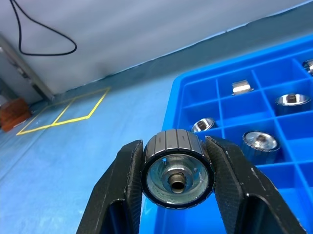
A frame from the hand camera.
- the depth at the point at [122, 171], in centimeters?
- Around 7.2 cm.
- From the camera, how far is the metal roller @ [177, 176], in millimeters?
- Around 83 mm.
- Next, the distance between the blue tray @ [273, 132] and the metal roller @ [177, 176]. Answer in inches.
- Around 6.5 in.
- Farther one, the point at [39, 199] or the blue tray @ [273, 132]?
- The point at [39, 199].
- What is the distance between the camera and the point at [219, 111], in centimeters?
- Around 24.9 cm.
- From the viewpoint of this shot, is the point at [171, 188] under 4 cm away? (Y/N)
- N.
